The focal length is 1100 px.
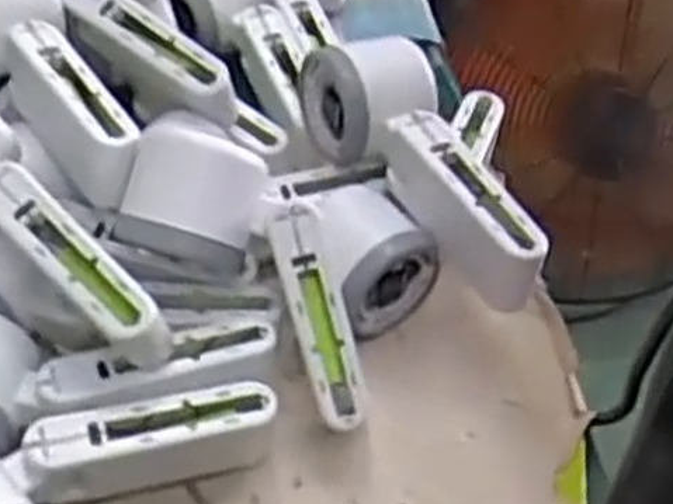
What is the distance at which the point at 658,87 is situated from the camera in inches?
55.70

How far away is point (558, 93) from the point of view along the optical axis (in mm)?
1381

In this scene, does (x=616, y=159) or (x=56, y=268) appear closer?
(x=56, y=268)

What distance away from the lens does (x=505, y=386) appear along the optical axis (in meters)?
0.54

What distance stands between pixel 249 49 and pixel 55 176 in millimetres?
168

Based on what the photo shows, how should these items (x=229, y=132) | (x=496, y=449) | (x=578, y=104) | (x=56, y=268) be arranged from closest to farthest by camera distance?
(x=56, y=268) → (x=496, y=449) → (x=229, y=132) → (x=578, y=104)

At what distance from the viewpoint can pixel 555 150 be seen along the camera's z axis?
4.760ft

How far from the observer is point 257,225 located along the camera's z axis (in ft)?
1.64

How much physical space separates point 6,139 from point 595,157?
42.92 inches

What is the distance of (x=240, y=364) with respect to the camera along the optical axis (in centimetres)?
48.5

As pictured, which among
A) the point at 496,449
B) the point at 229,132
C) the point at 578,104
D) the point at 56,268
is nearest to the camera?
the point at 56,268

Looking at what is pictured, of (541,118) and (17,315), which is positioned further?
(541,118)

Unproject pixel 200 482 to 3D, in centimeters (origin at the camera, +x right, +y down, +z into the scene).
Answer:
(-6.1, 10.3, 49.0)

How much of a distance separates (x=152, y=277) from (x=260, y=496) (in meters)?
0.12

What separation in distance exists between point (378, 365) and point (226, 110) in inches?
6.31

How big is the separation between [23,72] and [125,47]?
56mm

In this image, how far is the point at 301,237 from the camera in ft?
1.60

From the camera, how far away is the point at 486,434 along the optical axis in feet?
1.71

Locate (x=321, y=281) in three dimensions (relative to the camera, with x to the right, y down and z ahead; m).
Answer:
(-0.007, 0.013, 0.489)

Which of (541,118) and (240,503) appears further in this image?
(541,118)

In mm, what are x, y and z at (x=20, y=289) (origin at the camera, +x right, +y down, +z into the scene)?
(-146, 18, 511)

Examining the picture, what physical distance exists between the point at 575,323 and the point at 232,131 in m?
1.09

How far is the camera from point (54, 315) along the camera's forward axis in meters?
0.51
